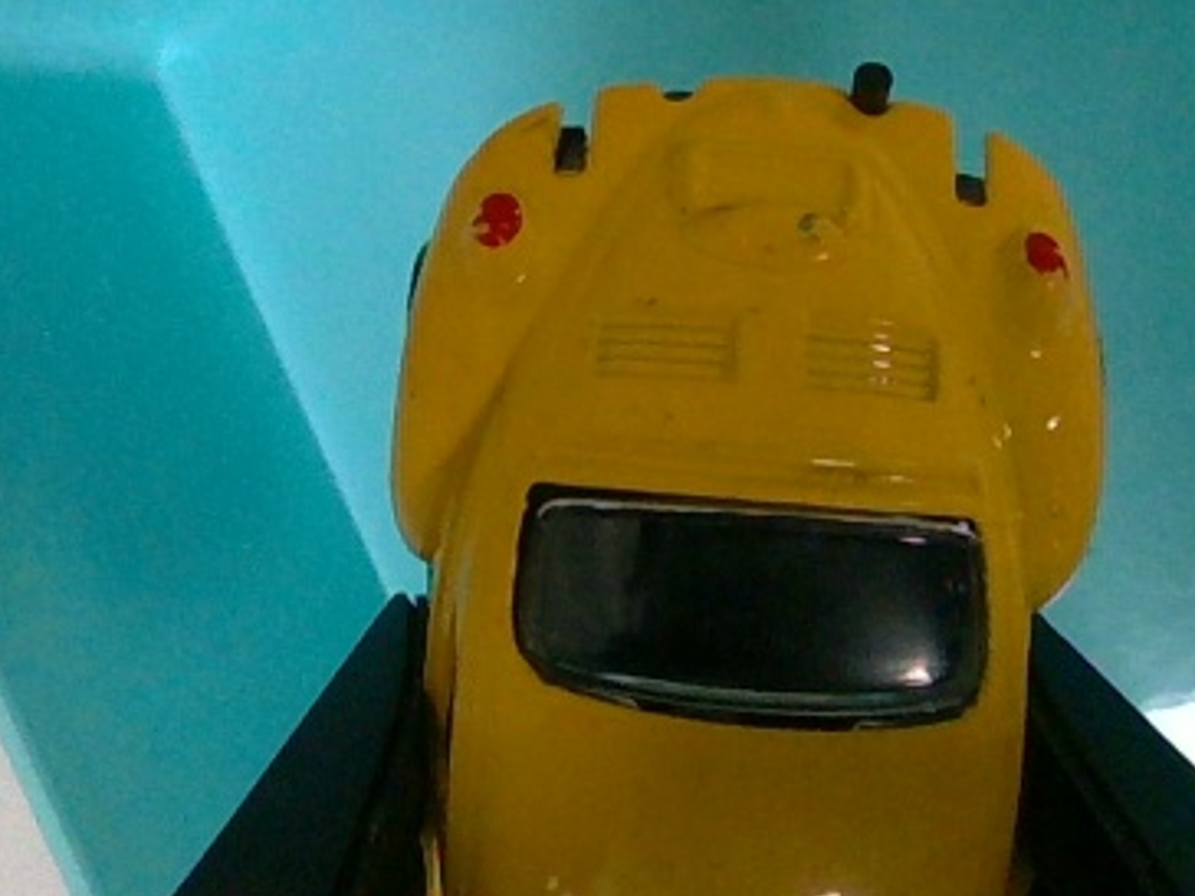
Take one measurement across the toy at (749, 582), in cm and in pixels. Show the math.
Physical size: about 3.8 cm
Endpoints: (435, 585), (1062, 581)
Size in pixels = sqrt((1062 - 435)^2 + (585 - 581)^2) = 627 px
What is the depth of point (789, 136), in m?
0.082
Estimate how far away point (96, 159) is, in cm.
27.8
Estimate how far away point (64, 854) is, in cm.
21.8
